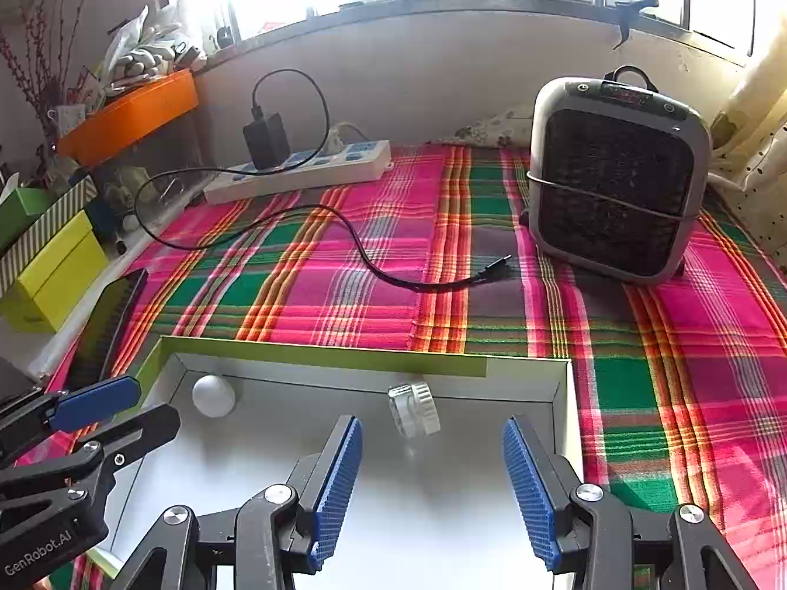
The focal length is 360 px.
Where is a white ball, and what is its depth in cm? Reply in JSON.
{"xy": [213, 394], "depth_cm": 17.0}
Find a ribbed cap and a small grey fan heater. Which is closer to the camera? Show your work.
Ribbed cap: at (415, 409), depth ≈ 15.0 cm
Small grey fan heater: at (613, 181), depth ≈ 18.2 cm
Compare the depths: 15.0 < 18.2
Answer: ribbed cap
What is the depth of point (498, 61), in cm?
37.2
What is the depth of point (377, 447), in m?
0.165
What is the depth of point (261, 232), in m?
0.323
